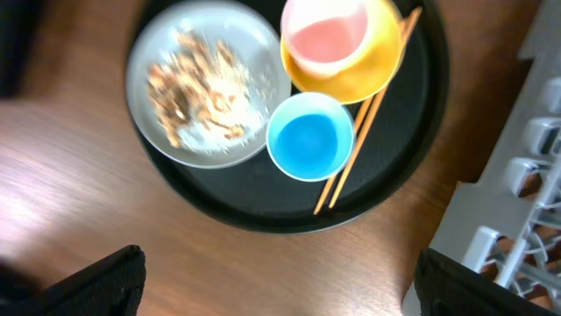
Pick the one closer to the gripper's fingertips: the pale grey round plate near (223, 20) or the black tray near (246, 194)?
[A] the pale grey round plate [B] the black tray

[B] the black tray

Please indicate whether the bowl near (310, 130) is to the right or left of the gripper jaws in the image.
[A] left [B] right

[B] right

To get the pale grey round plate near (223, 20) to the bowl near (310, 130), which way does it have to go in the frame: down or up?
[A] up [B] down

[B] down

